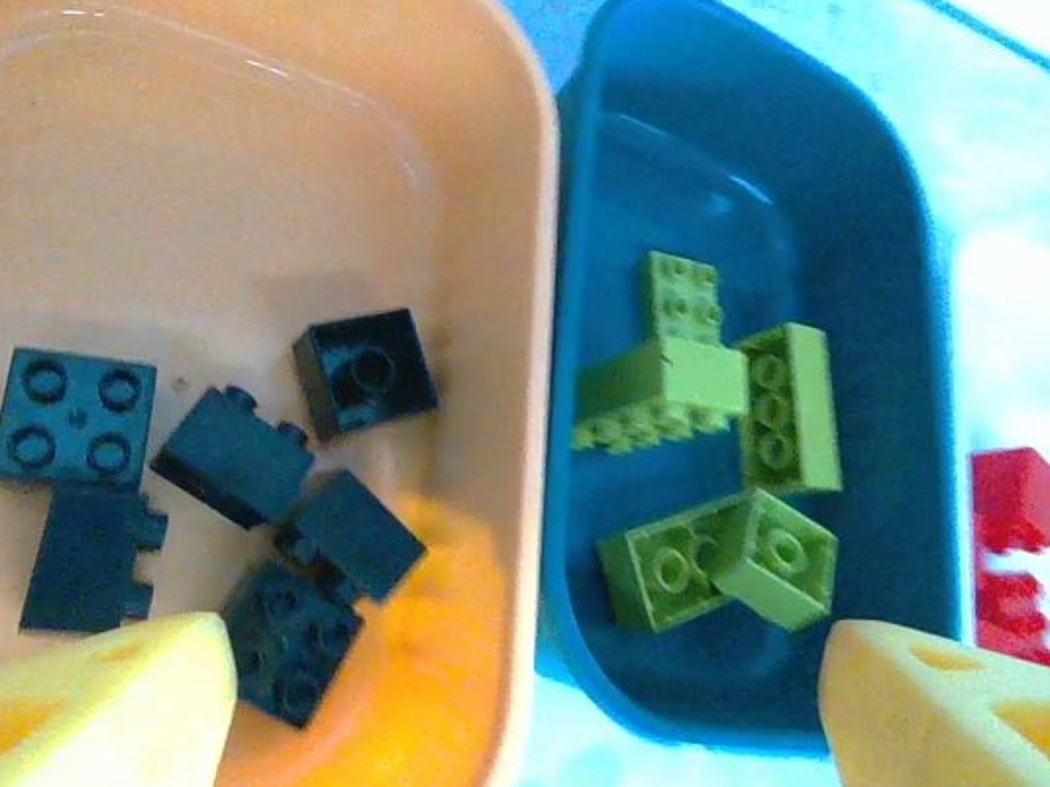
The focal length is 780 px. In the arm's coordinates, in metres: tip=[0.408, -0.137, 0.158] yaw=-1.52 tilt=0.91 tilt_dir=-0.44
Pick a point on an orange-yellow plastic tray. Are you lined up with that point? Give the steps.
Orange-yellow plastic tray: at (203, 156)
Going straight down, the gripper lands at: (279, 642)
Offset right in the picture ≈ -0.033 m
Offset up in the picture ≈ 0.139 m
Picture right, in the arm's axes = (cos(yaw), sin(yaw)) = (cos(-1.52), sin(-1.52)) = (0.051, -0.999)
Picture up, in the arm's axes = (-sin(yaw), cos(yaw)) = (0.999, 0.051)
Move = offset right × picture right + offset up × picture up = -0.033 × (0.051, -0.999) + 0.139 × (0.999, 0.051) = (0.137, 0.040) m
New position = tip + move = (0.408, -0.137) + (0.137, 0.040) = (0.545, -0.097) m
Length of the move = √(0.137² + 0.040²) = 0.143 m
Lined up (within 0.02 m)? 0.143 ≥ 0.02, so no
